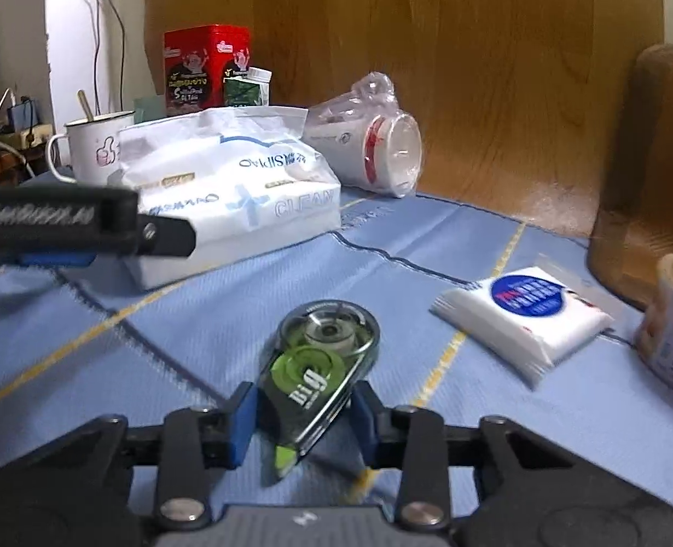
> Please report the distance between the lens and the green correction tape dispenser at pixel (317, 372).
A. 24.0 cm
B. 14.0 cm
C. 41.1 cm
B
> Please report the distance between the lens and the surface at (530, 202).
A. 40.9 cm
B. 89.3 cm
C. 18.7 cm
A
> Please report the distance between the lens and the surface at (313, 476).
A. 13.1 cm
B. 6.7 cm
A
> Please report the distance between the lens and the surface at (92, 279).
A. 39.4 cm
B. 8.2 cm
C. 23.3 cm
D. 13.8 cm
C
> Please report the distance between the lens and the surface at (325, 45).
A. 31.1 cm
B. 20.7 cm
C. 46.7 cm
C
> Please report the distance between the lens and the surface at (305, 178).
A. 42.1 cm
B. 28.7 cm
B
